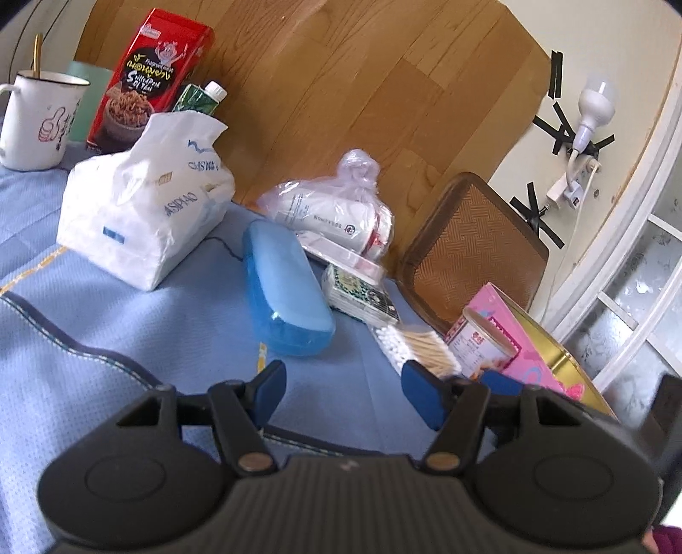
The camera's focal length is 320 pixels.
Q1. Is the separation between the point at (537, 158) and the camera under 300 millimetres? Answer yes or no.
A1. no

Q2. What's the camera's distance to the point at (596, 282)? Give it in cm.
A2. 65.8 centimetres

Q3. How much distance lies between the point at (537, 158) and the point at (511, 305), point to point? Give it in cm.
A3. 30.5 centimetres

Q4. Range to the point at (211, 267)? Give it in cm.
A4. 22.4 centimetres

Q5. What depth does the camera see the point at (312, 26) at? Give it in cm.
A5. 33.6 centimetres

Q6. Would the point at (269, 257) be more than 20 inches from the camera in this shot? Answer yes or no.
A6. no

